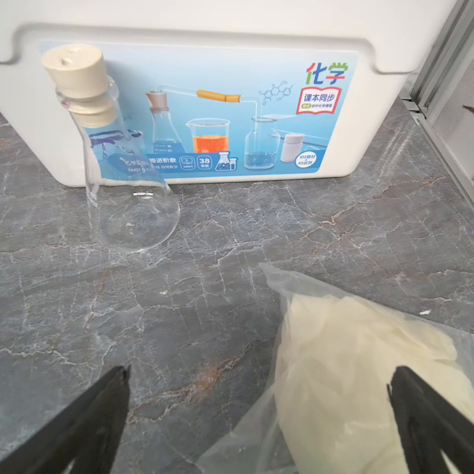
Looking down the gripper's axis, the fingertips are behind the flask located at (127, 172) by 123 mm.
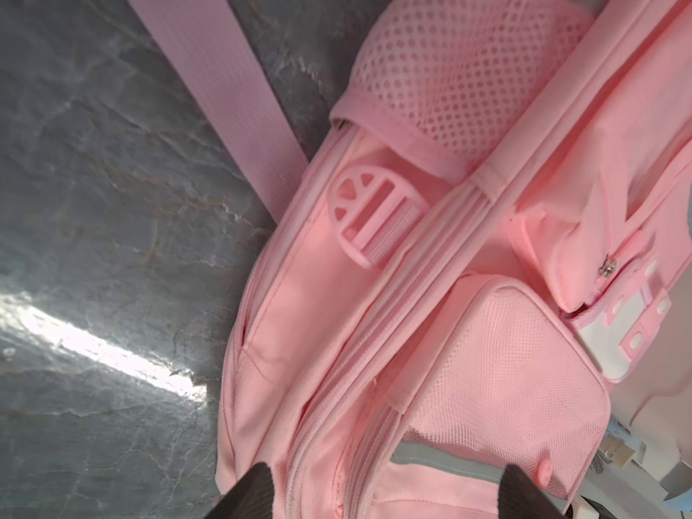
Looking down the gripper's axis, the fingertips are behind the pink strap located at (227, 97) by 74 mm.
